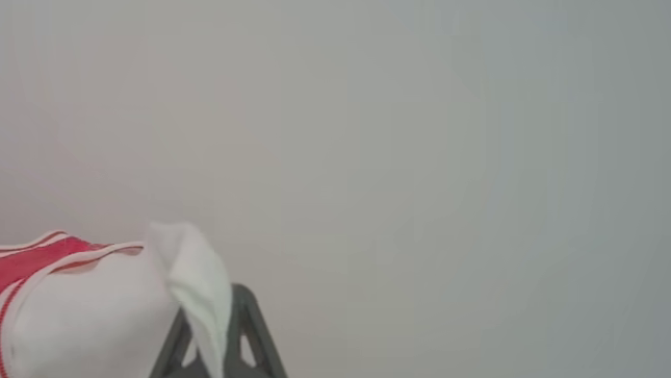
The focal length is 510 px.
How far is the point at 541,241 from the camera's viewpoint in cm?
24.4

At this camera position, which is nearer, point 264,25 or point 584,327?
point 264,25

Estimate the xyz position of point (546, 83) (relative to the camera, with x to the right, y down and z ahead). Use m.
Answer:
(0.079, -0.040, 0.223)

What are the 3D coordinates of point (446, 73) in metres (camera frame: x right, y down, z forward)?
(0.043, -0.046, 0.224)

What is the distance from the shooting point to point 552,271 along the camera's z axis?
0.816ft

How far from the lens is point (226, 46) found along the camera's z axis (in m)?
0.228

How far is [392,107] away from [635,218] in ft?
0.344

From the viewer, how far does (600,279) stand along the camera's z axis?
24.7 centimetres

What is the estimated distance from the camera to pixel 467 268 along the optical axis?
261 mm

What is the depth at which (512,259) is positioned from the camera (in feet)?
0.817

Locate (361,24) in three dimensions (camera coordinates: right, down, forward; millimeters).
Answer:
(10, -67, 221)

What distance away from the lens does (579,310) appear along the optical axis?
0.836 ft

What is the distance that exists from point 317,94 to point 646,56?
120 mm

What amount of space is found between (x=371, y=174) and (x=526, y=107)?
0.065 m

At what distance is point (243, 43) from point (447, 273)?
14.6 centimetres

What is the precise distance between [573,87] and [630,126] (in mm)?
26

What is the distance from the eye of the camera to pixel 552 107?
0.226 metres

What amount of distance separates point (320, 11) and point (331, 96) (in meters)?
0.035

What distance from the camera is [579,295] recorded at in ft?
0.823

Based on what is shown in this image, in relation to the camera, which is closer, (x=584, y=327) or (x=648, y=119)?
(x=648, y=119)
